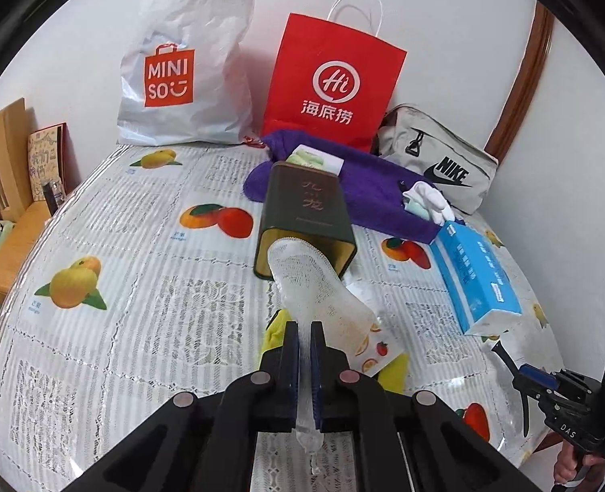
How much more distant from the viewpoint is the spot at (315, 81) than the spot at (435, 401)?
about 324 millimeters
How far does the spot at (261, 403) lie from the point of view of this shot?
about 62 millimeters
How far does the camera sit from the spot at (503, 246)?
about 491 millimeters
So is the spot at (302, 219) further from the camera than 440 millimeters, would you say? Answer yes or no.
no
I'd like the distance from the camera to the spot at (381, 191).
about 424 millimeters
Check: the spot at (157, 189) nearer than 200 millimeters to camera? Answer yes or no.
no
Roughly how far is the spot at (261, 403) from the spot at (315, 81) in the actual scene?
about 473 millimeters
